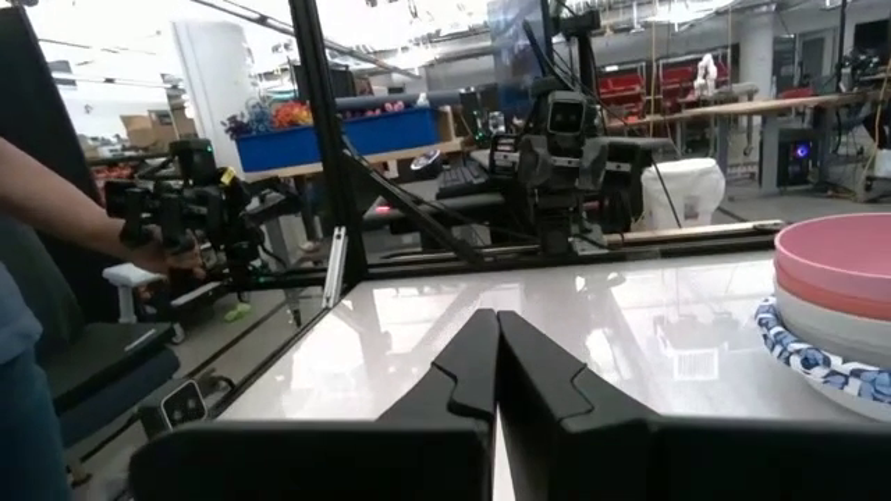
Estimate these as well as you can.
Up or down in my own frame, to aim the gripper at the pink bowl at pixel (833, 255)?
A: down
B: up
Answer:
A
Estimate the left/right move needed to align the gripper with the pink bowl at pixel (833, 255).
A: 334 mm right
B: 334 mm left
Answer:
A
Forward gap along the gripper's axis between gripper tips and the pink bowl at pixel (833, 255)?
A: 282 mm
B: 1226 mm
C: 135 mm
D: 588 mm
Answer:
A
